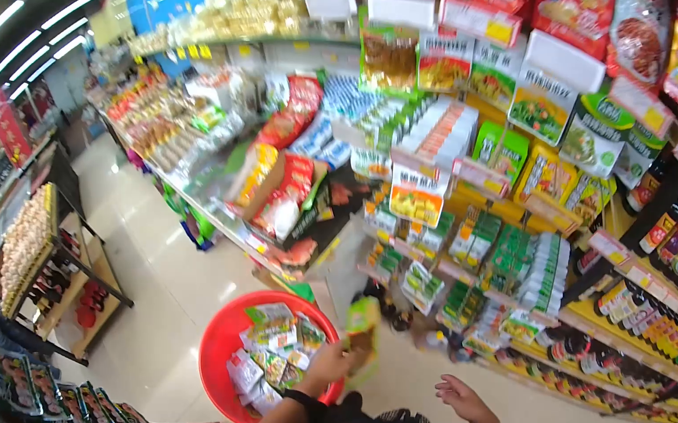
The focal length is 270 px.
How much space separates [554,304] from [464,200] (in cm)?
42.2

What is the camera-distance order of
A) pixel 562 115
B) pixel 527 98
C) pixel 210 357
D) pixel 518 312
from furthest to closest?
pixel 210 357
pixel 518 312
pixel 527 98
pixel 562 115

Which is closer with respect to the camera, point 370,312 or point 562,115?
point 562,115

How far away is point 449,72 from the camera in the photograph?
0.466 meters

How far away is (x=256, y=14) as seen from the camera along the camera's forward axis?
825 millimetres

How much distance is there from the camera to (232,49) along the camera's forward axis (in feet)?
4.779

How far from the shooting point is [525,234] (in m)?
0.658

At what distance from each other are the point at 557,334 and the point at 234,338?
122.5 cm

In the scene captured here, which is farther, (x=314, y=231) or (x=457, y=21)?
(x=314, y=231)

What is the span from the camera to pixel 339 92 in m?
1.153

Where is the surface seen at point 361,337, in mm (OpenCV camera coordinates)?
(49, 283, 567)

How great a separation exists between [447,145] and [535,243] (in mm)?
435

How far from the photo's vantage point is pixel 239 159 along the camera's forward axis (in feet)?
3.541

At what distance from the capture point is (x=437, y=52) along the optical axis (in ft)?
1.445

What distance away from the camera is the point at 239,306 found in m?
0.909

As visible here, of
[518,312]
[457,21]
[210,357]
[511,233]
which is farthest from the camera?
[210,357]

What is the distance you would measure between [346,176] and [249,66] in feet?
3.451

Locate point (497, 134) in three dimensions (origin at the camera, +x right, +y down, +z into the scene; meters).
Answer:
(0.335, -0.164, 0.494)

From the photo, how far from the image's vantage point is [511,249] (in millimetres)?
642

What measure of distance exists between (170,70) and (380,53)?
2.486m

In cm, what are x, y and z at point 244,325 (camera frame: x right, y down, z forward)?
(-37.0, 44.2, 95.7)

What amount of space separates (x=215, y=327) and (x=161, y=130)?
48.15 inches

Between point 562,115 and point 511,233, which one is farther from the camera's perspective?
point 511,233
